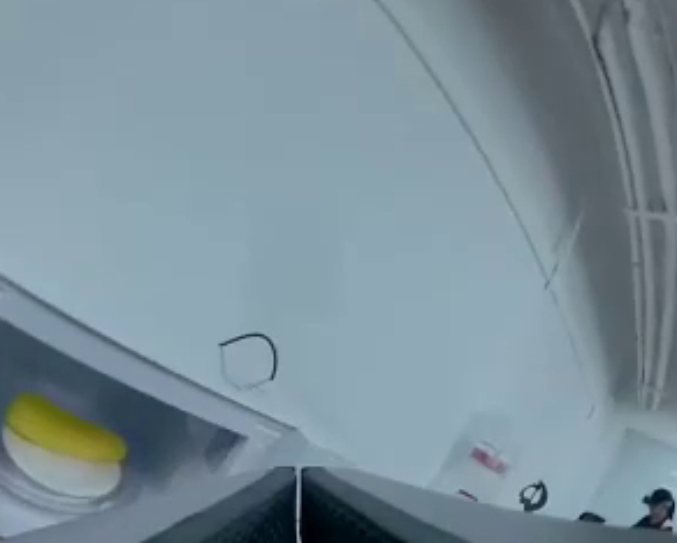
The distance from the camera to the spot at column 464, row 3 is 121.1 cm.
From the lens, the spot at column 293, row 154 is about 84.8 cm away.
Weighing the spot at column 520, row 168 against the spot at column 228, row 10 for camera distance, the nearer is the spot at column 228, row 10.
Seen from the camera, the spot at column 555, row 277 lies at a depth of 181.7 cm.
